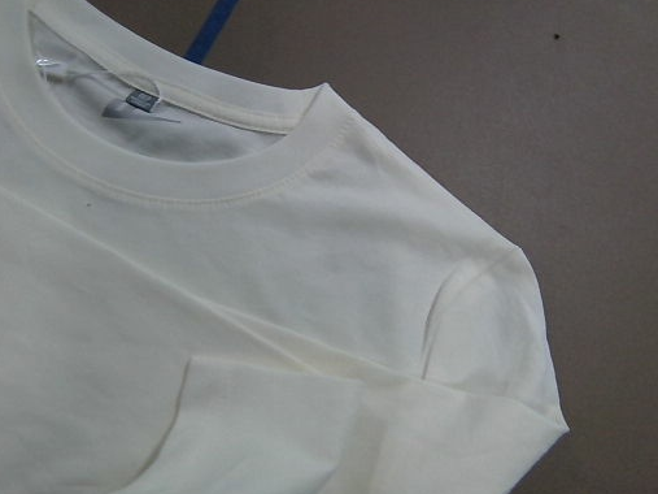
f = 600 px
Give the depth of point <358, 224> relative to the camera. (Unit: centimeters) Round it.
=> roughly 32 cm
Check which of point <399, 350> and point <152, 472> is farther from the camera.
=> point <399, 350>
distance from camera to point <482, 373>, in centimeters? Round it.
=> roughly 31 cm
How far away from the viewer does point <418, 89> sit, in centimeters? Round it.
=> roughly 35 cm
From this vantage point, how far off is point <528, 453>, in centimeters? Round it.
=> roughly 28 cm
